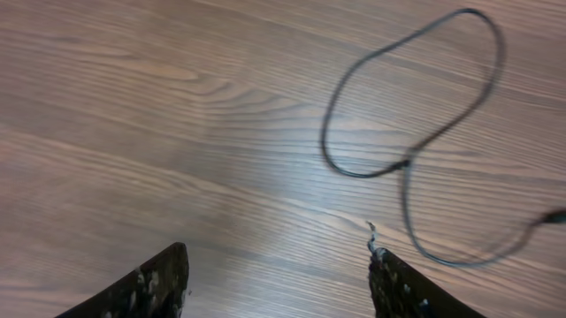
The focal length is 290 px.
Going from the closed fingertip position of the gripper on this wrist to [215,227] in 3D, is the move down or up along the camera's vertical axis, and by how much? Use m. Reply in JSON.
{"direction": "down", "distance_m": 0.047}

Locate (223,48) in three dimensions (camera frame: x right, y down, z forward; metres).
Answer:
(-0.075, -0.139, 0.357)

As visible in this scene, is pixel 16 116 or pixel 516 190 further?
pixel 516 190

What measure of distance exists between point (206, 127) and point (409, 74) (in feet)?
0.881

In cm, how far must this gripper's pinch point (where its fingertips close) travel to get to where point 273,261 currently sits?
26.7

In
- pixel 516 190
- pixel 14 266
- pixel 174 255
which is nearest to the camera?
pixel 174 255

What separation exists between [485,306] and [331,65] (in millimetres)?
366

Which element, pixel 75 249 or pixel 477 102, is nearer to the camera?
pixel 75 249

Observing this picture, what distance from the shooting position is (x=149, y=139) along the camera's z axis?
0.344 meters

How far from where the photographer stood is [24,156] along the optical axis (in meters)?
0.331

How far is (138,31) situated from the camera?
350 millimetres

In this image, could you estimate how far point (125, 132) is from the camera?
0.342 meters

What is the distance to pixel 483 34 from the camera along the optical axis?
1.264ft

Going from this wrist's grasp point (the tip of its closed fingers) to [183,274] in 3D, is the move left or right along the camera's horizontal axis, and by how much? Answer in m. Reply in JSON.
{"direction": "left", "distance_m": 0.032}

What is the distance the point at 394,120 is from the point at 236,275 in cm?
27.6

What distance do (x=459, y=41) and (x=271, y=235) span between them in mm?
357

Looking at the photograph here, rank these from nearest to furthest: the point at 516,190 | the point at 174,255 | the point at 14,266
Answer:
the point at 174,255
the point at 14,266
the point at 516,190

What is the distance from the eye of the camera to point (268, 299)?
1.129 feet

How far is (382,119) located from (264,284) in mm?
252

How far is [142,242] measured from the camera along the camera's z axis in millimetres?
336

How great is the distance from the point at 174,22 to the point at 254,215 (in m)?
0.258

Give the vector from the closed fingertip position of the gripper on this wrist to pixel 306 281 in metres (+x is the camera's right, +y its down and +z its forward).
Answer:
(0.028, 0.114, 0.253)

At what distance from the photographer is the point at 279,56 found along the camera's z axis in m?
0.362

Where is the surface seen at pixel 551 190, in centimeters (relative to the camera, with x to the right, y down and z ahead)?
(35.8, 4.1, 38.0)

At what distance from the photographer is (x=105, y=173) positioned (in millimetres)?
337

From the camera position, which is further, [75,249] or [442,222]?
[442,222]

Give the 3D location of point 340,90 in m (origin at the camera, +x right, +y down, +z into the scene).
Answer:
(0.071, -0.088, 0.365)
